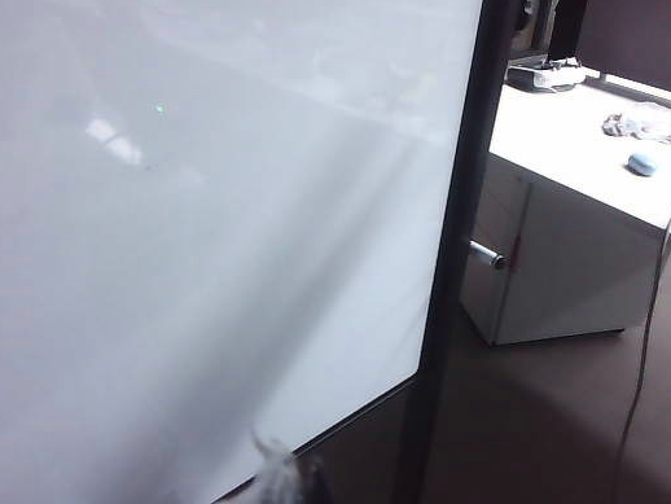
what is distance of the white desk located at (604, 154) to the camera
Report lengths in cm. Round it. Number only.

121

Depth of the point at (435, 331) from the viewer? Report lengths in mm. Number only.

708

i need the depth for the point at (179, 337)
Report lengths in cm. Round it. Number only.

45

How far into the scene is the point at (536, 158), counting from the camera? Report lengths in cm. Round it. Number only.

117

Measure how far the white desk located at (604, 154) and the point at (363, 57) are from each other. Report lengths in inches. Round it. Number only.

37

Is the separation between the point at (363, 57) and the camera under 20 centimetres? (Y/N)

N

